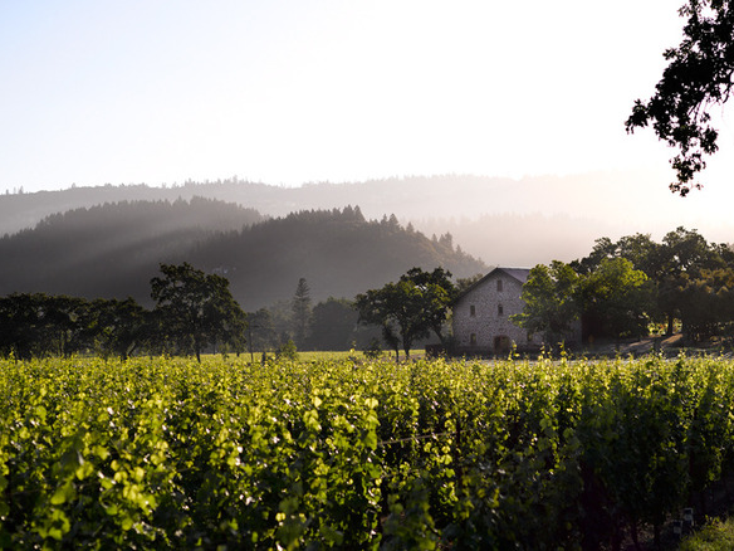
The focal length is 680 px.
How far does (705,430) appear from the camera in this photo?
10.7 m

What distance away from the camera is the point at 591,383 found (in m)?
11.6

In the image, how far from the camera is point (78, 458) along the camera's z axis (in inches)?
150

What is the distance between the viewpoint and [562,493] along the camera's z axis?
594 centimetres

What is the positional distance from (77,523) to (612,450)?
5963mm

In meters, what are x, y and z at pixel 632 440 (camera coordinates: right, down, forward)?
(3.32, 2.06, 8.36)

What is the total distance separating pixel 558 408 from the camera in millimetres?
10236

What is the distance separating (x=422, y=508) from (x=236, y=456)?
1717 mm

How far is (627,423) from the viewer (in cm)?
856

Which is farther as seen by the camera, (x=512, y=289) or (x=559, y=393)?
(x=512, y=289)

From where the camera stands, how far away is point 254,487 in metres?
5.35

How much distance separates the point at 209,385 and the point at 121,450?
24.8 feet

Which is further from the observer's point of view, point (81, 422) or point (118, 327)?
point (118, 327)

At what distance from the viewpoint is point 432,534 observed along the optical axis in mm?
4669

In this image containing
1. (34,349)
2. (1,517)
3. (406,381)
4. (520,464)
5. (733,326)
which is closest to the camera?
(1,517)

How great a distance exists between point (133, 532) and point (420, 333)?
64.3 metres

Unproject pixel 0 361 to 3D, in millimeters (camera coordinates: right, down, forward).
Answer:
(-13539, 3189, 26109)

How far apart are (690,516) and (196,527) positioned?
821cm

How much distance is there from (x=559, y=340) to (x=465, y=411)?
54.5m

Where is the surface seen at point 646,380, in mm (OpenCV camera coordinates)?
(4785, 1795, 11438)

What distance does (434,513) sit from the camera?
7.85 m

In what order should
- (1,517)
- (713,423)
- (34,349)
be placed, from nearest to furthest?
(1,517) → (713,423) → (34,349)
